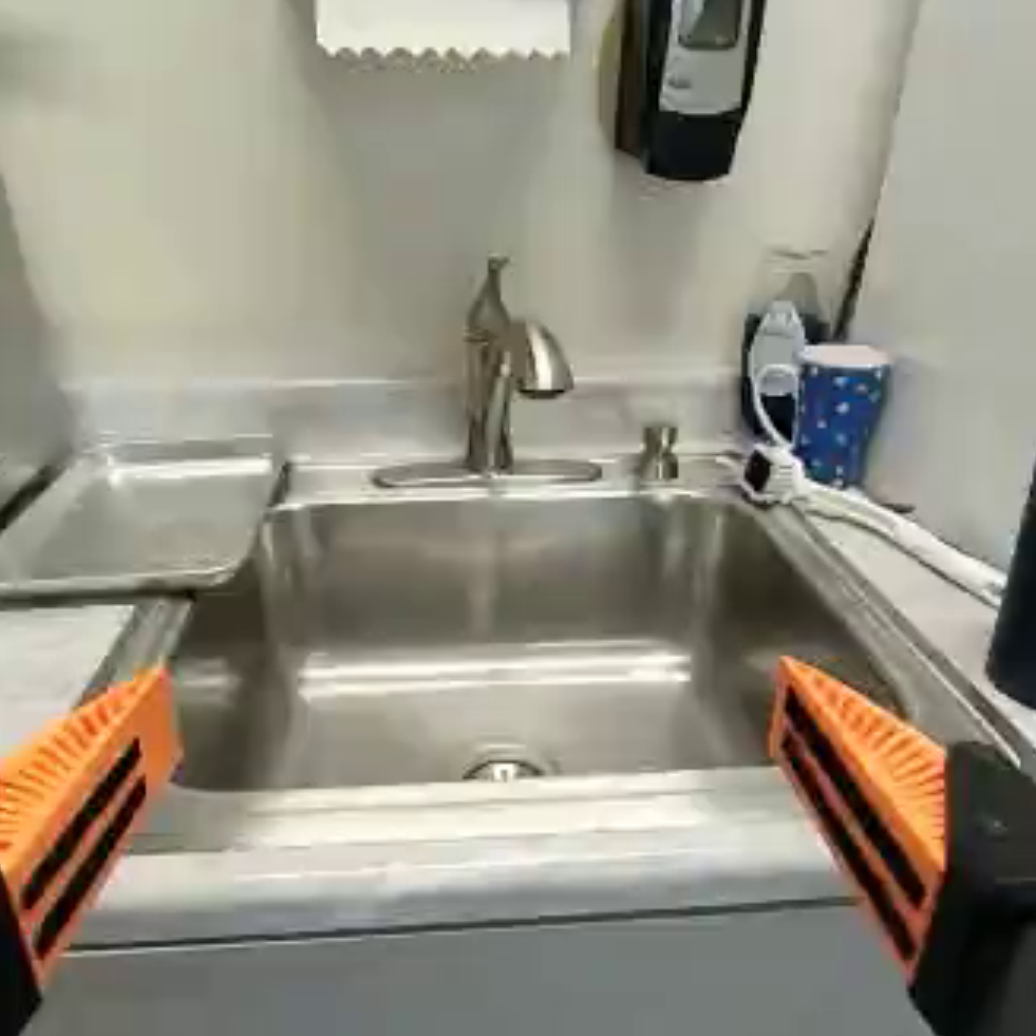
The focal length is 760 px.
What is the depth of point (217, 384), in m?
0.896
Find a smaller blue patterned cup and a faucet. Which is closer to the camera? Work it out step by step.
Smaller blue patterned cup: at (841, 397), depth: about 76.8 cm
Faucet: at (518, 369), depth: about 61.5 cm
Comparison: 61.5 < 76.8
Answer: faucet
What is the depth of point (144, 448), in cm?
90.2
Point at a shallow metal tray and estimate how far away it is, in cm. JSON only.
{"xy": [144, 518], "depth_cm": 75.0}
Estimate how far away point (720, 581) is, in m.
0.823
